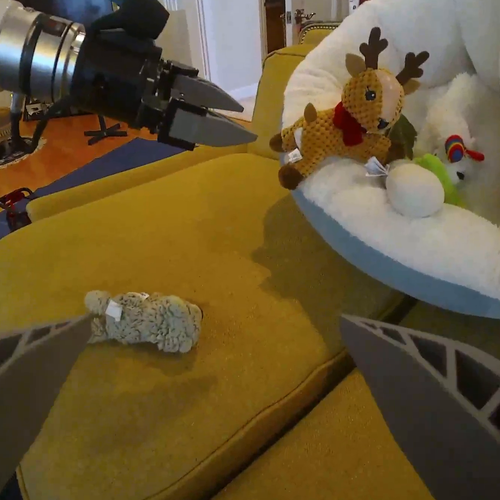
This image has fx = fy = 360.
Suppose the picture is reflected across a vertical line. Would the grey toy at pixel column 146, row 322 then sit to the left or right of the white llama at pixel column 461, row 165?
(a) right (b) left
a

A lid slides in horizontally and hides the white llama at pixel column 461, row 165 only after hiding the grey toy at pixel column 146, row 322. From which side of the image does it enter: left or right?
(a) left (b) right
a

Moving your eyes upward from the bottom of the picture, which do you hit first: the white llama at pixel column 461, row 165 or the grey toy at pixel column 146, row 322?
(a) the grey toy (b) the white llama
a

